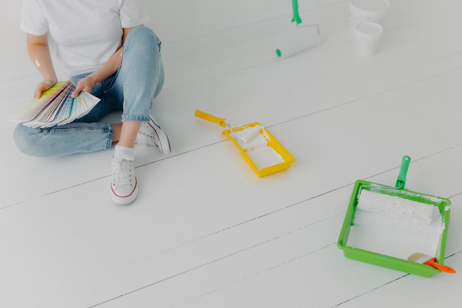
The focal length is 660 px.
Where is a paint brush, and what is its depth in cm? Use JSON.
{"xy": [429, 261], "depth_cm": 206.2}
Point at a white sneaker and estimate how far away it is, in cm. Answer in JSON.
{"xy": [123, 179], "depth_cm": 237.5}
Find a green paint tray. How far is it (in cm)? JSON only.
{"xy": [388, 258], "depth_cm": 207.8}
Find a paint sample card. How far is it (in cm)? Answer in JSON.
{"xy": [55, 107], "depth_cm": 235.4}
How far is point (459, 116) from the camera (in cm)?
267.3
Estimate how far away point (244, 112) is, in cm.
275.9
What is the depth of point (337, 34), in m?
3.249
